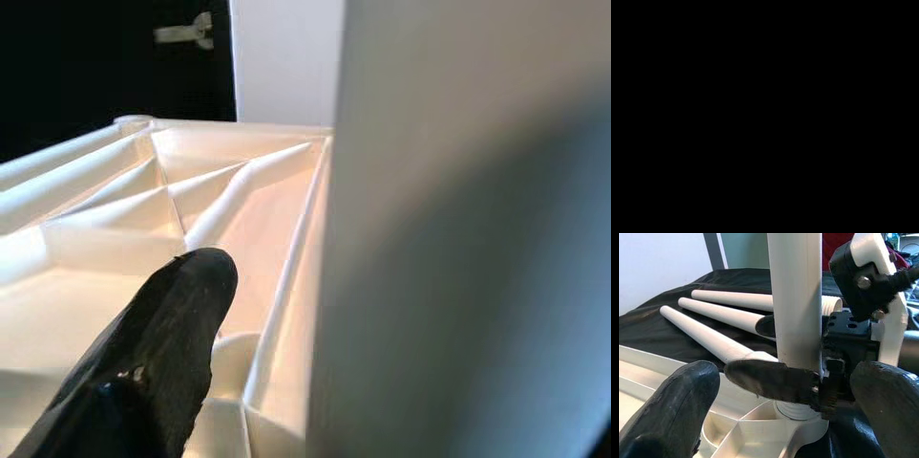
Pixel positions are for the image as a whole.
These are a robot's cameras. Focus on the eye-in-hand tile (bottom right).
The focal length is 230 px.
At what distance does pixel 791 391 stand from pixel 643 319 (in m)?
0.505

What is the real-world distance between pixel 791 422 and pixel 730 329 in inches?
10.60

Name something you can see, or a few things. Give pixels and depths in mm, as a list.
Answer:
- leg (795, 288): 162 mm

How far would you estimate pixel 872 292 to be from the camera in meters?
0.135

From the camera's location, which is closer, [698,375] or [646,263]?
[698,375]

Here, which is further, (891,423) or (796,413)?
(796,413)

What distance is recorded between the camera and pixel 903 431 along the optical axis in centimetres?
6.9

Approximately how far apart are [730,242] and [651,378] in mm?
792

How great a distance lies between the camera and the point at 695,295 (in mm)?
583

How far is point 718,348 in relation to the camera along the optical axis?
1.149 ft

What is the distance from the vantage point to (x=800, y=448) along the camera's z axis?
0.215 m

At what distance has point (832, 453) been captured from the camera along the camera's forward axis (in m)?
0.208

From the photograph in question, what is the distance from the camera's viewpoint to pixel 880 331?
0.149 meters

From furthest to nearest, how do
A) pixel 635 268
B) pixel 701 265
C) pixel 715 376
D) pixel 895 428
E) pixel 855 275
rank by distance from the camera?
pixel 701 265 → pixel 635 268 → pixel 855 275 → pixel 715 376 → pixel 895 428

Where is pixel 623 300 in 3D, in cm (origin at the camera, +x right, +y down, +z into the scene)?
(-41.1, -12.9, 65.1)

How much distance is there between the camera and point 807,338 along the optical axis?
178mm

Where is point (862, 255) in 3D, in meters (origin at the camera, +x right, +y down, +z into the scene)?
(0.053, -0.050, 0.131)

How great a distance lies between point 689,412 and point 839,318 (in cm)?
13.7
